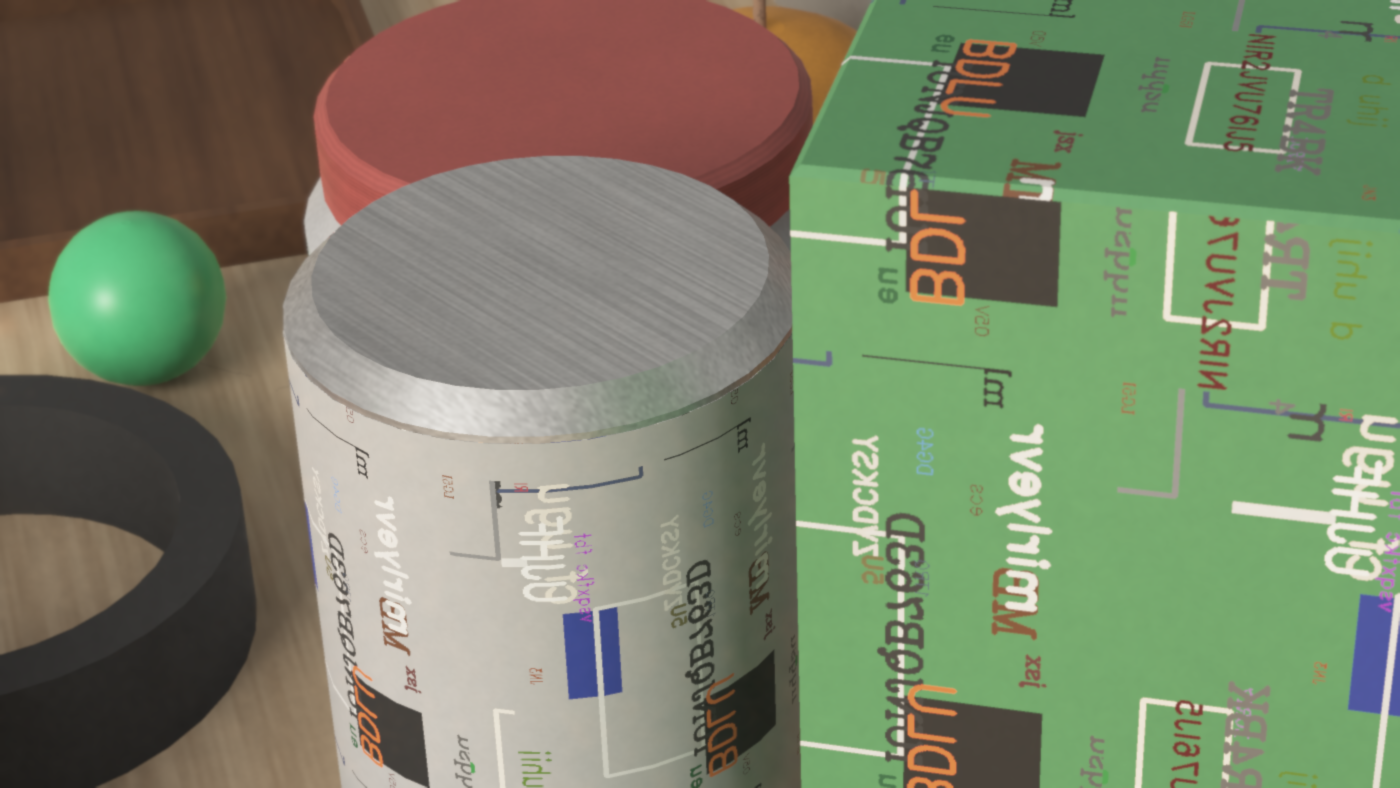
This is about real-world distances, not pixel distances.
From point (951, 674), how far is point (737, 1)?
1.499ft

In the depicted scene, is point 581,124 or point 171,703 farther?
point 171,703

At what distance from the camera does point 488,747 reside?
0.38 m

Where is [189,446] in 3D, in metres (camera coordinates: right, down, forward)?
(-0.089, 0.009, 0.524)

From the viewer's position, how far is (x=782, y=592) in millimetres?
389

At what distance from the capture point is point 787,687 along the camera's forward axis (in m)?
0.40

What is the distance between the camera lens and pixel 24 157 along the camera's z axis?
66.1 centimetres

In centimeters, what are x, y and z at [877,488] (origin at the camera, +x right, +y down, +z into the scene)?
(1.6, 0.9, 27.2)

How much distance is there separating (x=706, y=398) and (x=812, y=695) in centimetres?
7.9

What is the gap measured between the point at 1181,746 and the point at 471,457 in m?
0.11

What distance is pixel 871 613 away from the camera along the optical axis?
0.918 ft

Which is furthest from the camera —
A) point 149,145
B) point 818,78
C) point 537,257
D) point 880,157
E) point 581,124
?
point 149,145

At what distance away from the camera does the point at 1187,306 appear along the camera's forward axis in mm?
254

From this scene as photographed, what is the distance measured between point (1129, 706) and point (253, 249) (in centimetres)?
37.4

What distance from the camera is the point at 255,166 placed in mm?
654

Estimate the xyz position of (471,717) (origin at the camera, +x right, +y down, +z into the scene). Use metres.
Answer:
(-0.029, 0.041, 0.379)

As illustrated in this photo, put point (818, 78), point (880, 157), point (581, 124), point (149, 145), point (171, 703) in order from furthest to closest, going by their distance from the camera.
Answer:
point (149, 145), point (818, 78), point (171, 703), point (581, 124), point (880, 157)

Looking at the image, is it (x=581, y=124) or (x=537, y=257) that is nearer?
(x=537, y=257)

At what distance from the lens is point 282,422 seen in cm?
57.4

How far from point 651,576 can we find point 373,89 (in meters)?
0.12

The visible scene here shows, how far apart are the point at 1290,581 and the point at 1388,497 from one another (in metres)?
0.01

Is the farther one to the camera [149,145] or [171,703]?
[149,145]

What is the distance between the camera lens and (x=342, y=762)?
0.41 metres
